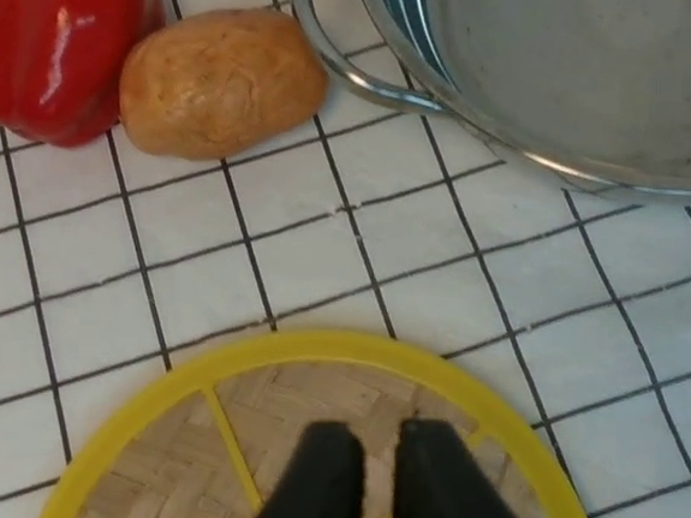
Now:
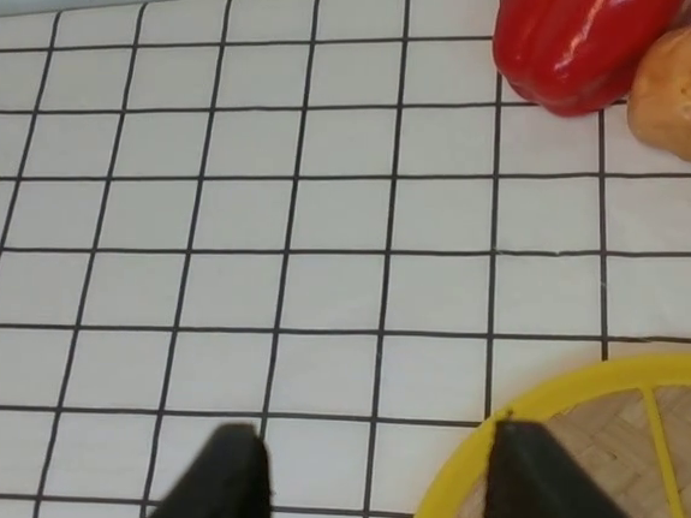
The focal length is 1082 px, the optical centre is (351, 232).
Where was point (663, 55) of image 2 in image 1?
[135, 67]
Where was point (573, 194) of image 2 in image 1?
[102, 220]
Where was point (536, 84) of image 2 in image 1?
[29, 124]
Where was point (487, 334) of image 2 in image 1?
[51, 385]
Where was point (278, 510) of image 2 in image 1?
out of view
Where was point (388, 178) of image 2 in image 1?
out of view
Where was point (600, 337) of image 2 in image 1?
[160, 351]
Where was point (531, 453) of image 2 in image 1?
on the gripper
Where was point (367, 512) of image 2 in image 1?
out of view
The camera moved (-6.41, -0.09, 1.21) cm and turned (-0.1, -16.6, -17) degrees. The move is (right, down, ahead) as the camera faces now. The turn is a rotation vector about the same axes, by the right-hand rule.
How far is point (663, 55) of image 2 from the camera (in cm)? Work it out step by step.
Match in image 1: (135, 67)
Lens distortion: small
Corrected for the turn = (135, 67) rotated by (0.1, 16.6, 17) degrees = (504, 57)
Shift in x = 504 - 663 = -159 px
Pixels from centre = 504 - 351 = 153 px
Depth = (focal length × move right - pixels from centre × move ahead) / shift = (1082 × (-6.41) - 153 × 1.21) / (-159) = (-6935.62 - 185.13) / (-159) = -7120.75 / (-159) = 44.8 cm
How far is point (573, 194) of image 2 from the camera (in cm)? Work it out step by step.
Match in image 1: (102, 220)
Lens distortion: small
Corrected for the turn = (102, 220) rotated by (0.1, 16.6, 17) degrees = (430, 194)
Shift in x = 430 - 573 = -143 px
Pixels from centre = 430 - 351 = 79 px
Depth = (focal length × move right - pixels from centre × move ahead) / shift = (1082 × (-6.41) - 79 × 1.21) / (-143) = (-6935.62 - 95.59) / (-143) = -7031.21 / (-143) = 49.2 cm
